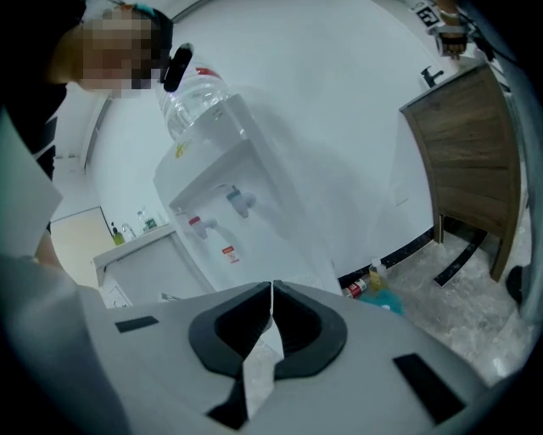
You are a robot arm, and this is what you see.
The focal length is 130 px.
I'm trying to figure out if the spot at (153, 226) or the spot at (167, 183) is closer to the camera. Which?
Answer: the spot at (167, 183)
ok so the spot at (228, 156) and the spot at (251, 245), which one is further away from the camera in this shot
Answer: the spot at (251, 245)
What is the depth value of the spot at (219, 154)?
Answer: 0.20 m
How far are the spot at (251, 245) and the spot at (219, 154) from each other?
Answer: 0.19 m
